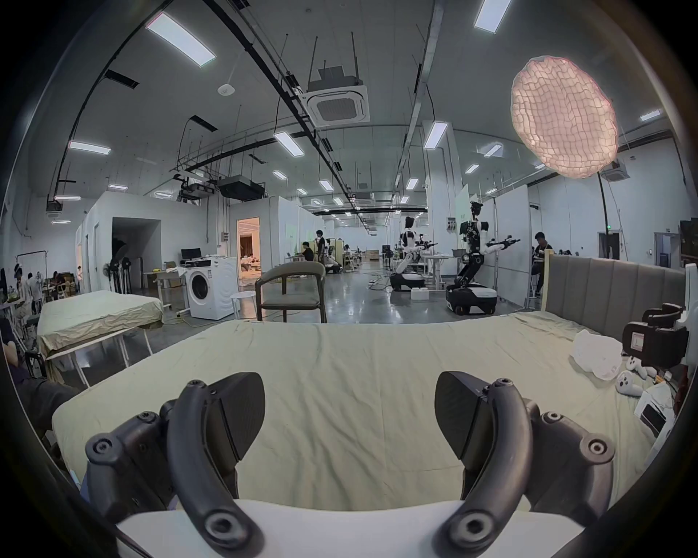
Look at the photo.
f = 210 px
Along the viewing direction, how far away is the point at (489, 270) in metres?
It's about 3.24 m away.

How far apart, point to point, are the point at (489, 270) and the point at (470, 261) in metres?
It comes to 1.23 m.

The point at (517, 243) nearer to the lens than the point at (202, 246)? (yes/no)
Yes.

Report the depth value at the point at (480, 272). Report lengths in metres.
It's roughly 3.65 m from the lens.

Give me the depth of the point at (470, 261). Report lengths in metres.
I'd say 2.46 m.

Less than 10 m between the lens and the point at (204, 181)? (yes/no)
Yes.

